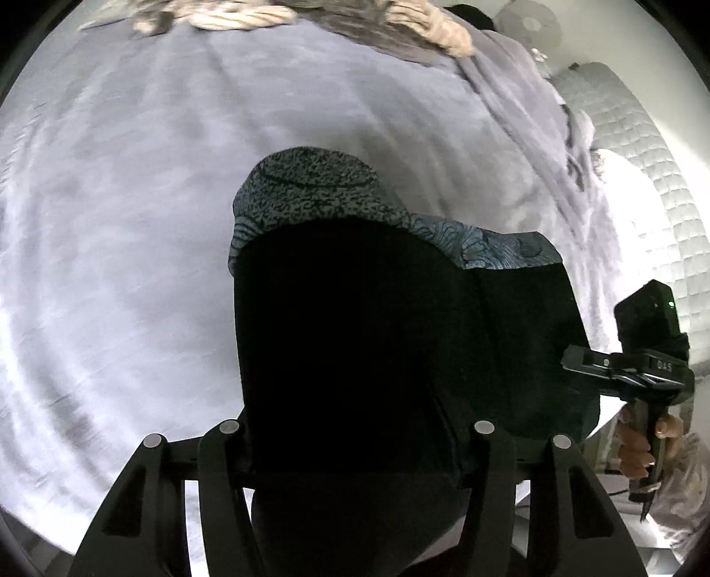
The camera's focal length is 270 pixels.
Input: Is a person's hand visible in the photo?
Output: Yes, a hand can be seen on the right side.
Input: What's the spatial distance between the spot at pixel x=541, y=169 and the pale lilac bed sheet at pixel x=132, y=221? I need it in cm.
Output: 76
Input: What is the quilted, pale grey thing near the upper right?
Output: A padded headboard or quilted cover
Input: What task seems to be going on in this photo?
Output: Someone seems to be handling or folding a dark piece of clothing on a bed with hand-held grippers.
